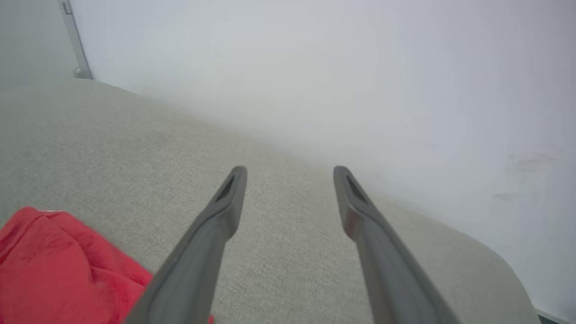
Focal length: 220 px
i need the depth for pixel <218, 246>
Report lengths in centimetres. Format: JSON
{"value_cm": 7.4}
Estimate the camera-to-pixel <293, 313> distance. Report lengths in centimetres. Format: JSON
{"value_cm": 23.3}
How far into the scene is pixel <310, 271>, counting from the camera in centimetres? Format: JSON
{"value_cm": 27.4}
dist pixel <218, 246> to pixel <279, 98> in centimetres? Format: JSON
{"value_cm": 54.5}
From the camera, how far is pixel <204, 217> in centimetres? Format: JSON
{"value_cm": 7.7}
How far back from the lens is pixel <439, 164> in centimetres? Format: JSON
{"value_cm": 52.1}
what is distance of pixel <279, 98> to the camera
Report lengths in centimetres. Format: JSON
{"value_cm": 58.5}
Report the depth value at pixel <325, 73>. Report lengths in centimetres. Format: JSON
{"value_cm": 51.2}
